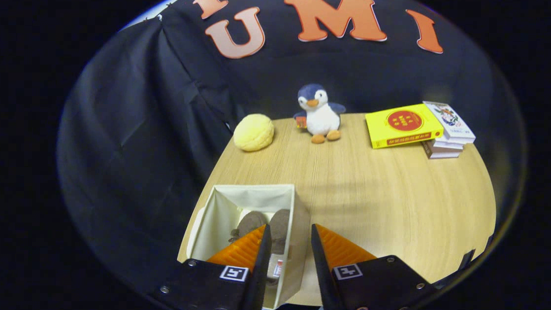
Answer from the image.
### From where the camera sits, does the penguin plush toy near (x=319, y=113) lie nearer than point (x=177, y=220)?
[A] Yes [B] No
A

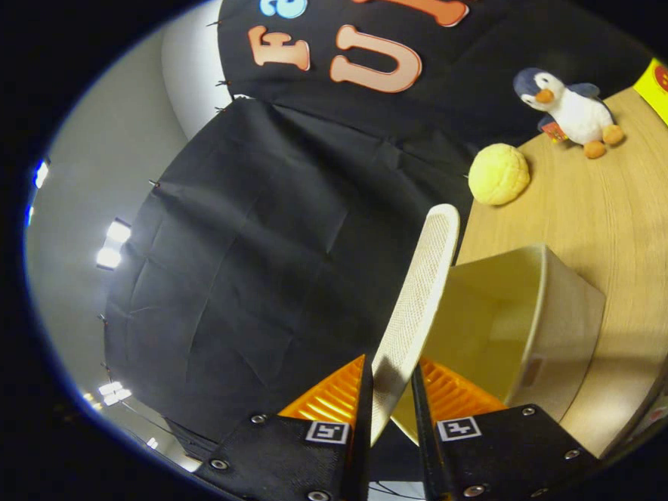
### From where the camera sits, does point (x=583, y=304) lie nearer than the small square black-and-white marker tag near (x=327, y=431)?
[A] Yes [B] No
B

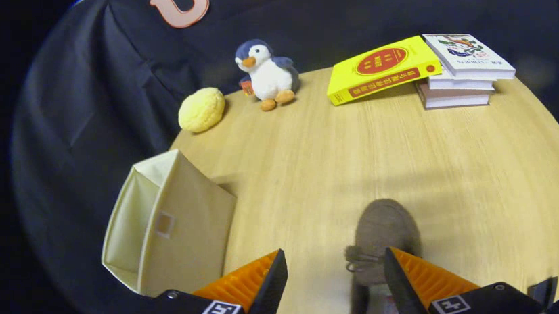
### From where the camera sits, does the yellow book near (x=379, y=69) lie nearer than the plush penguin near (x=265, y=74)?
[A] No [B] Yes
B

